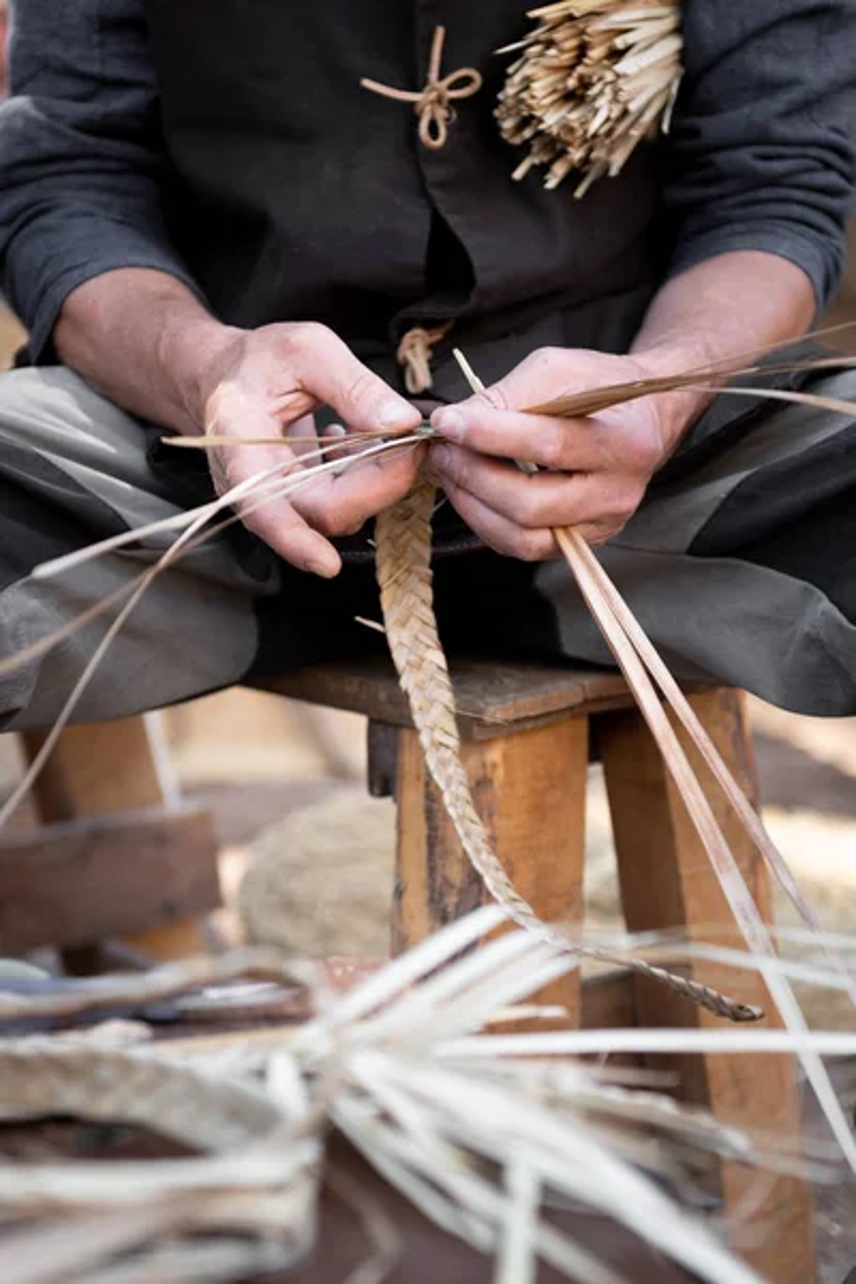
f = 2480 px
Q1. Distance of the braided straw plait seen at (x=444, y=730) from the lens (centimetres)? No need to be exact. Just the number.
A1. 146

